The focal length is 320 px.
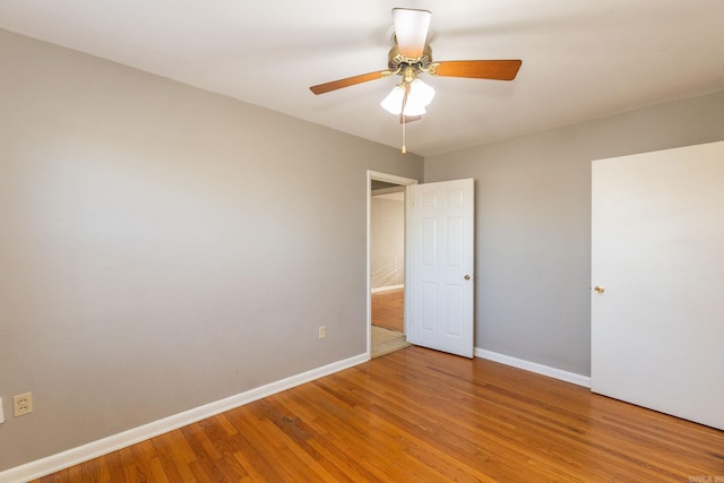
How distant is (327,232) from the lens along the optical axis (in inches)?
122

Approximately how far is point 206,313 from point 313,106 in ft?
5.98

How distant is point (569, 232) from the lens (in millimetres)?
2961

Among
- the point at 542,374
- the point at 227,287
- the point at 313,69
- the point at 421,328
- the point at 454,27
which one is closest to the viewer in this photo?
the point at 454,27

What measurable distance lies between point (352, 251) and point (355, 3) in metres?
2.19

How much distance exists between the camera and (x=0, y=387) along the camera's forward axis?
167 centimetres

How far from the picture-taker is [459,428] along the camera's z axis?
2207 mm

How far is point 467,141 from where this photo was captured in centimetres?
349

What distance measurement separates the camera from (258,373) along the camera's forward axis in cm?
263

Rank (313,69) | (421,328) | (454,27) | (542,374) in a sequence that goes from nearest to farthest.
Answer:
(454,27), (313,69), (542,374), (421,328)

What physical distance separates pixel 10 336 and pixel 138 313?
0.56 m

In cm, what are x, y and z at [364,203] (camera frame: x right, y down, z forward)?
(3, -41, 339)

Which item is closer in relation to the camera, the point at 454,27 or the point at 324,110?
the point at 454,27

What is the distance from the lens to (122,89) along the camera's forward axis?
2.00 metres

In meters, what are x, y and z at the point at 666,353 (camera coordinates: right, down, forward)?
(2.25, 0.83, 2.35)

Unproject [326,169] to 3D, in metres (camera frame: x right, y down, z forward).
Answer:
(-0.34, -0.70, 3.07)

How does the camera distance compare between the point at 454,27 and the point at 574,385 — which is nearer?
the point at 454,27

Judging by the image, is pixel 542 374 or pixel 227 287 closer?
pixel 227 287

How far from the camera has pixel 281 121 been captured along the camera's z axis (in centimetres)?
275

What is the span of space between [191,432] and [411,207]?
303cm

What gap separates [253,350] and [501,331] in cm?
252

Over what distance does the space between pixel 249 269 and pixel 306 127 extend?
138cm

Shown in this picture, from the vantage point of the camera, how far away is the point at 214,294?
7.82 feet
